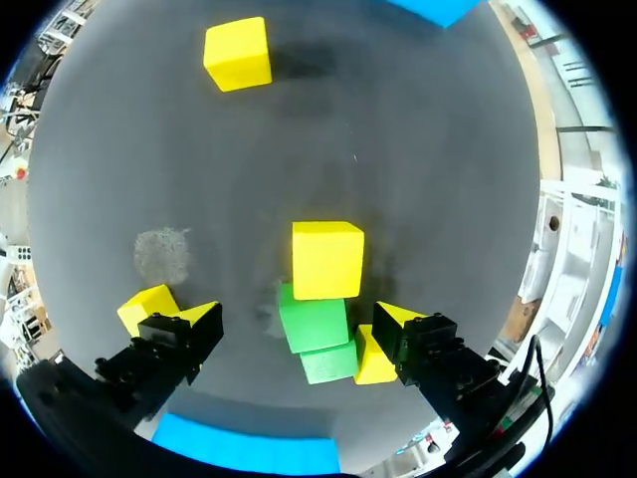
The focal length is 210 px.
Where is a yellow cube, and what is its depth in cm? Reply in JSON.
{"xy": [325, 248], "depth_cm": 7.9}
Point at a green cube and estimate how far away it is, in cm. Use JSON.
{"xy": [315, 324], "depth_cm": 8.6}
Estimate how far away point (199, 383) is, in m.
0.129
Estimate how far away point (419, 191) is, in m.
0.103
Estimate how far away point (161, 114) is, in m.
0.090
